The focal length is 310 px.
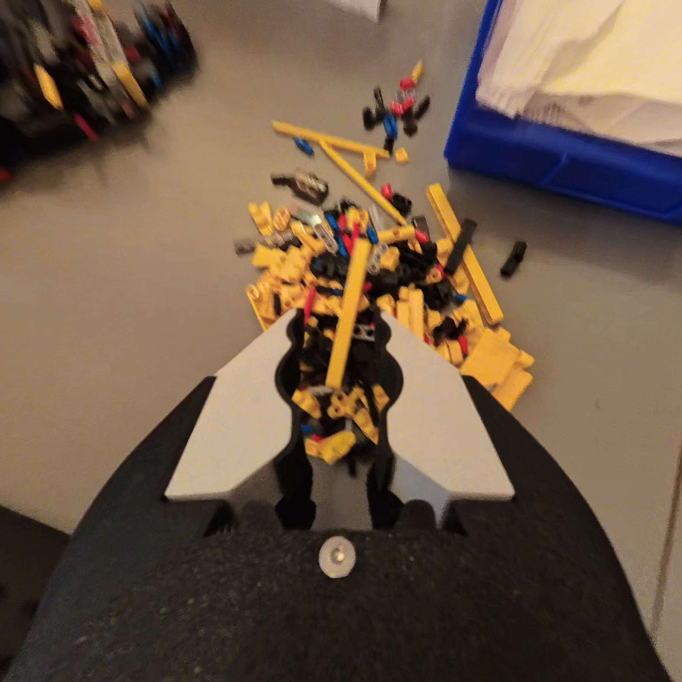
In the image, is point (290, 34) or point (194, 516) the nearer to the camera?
point (194, 516)

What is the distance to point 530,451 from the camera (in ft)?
0.23

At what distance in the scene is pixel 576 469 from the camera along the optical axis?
0.610ft

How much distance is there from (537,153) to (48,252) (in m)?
0.32

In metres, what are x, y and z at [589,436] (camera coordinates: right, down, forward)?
(0.155, 0.060, 0.189)

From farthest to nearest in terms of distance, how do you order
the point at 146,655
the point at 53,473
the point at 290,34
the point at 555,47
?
the point at 290,34
the point at 53,473
the point at 555,47
the point at 146,655

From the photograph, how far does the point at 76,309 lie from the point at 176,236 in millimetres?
82

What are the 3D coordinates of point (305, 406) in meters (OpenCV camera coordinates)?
(-0.022, 0.041, 0.187)

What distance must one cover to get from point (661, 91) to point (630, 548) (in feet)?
0.81

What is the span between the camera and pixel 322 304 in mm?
190

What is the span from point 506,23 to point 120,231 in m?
0.27

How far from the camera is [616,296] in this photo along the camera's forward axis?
0.672 ft

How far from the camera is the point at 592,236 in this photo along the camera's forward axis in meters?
0.21

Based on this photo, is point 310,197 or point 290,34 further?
point 290,34

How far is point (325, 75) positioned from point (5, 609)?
38.7 cm

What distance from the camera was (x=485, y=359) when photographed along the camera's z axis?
18.5 centimetres

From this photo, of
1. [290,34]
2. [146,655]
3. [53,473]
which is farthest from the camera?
[290,34]

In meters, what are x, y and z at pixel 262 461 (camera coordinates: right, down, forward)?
(-0.018, 0.027, 0.069)

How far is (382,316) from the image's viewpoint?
0.411ft

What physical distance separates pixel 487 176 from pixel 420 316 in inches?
4.84

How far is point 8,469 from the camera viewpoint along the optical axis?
0.19m

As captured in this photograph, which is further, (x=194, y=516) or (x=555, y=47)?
(x=555, y=47)

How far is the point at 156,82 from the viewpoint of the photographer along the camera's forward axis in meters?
0.23
